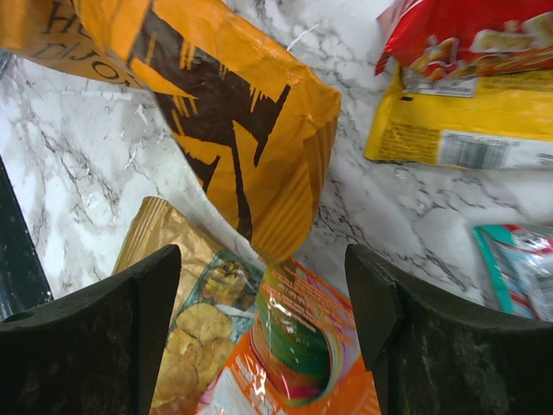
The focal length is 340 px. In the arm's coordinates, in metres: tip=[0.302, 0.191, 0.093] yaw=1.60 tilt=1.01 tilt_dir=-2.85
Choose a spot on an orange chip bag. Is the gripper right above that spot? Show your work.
Orange chip bag: at (233, 112)
Spot straight below the gripper: (262, 250)
Gap right in the image: about 0.013 m (measured parallel to the ground, though from here the point appears left of the landing spot)
Gap up in the image: about 0.043 m
Image right, in the arm's axes = (cos(yaw), sin(yaw)) = (cos(1.60), sin(1.60)) = (-0.029, 1.000)
Image up, in the arm's axes = (-sin(yaw), cos(yaw)) = (-1.000, -0.029)
Move = gap right * image right + gap up * image up = 0.013 * (-0.029, 1.000) + 0.043 * (-1.000, -0.029) = (-0.043, 0.012) m
Goal = tip + move = (0.302, 0.191) + (-0.043, 0.012) = (0.259, 0.203) m
Length of the move = sqrt((-0.043)^2 + 0.012^2) = 0.045 m
Lined up (within 0.02 m)? 0.045 >= 0.02, so no
